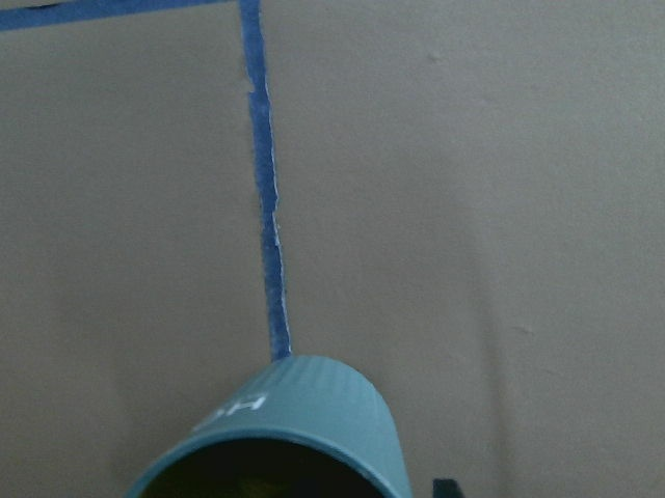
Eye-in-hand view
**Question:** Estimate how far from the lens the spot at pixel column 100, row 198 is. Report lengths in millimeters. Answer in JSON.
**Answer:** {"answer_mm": 220}

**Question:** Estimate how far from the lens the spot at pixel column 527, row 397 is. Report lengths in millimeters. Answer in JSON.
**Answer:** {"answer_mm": 212}

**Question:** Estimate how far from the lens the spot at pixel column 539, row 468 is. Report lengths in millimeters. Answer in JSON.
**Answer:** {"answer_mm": 211}

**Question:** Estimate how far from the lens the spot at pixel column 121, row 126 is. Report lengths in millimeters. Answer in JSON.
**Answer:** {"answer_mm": 220}

